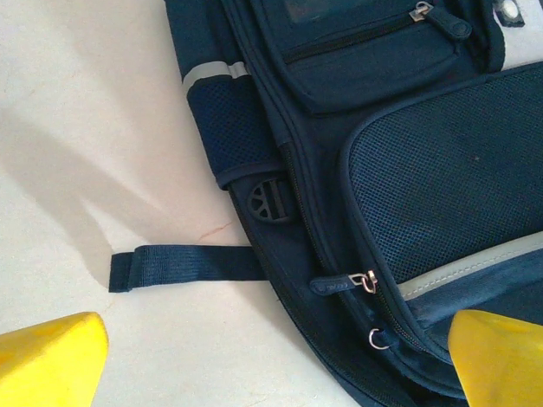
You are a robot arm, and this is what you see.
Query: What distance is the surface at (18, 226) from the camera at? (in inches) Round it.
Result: About 9 in
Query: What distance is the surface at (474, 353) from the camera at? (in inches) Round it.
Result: About 3 in
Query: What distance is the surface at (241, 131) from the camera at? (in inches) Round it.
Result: About 8 in
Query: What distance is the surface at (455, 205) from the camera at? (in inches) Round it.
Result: About 8 in
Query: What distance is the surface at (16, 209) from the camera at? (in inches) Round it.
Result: About 9 in
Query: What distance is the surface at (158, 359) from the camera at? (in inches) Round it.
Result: About 9 in
